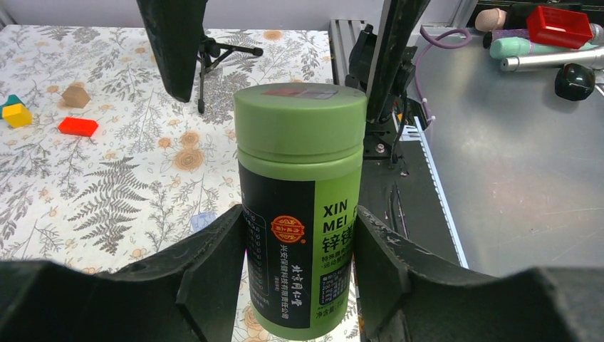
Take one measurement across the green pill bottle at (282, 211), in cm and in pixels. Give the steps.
Real size ≈ 4.4 cm
Edge pixels: (243, 211), (355, 211)
Size in the image = 355 - 243 = 112 px
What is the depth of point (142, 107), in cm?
53.2
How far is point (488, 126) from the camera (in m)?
0.530
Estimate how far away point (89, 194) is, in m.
0.428
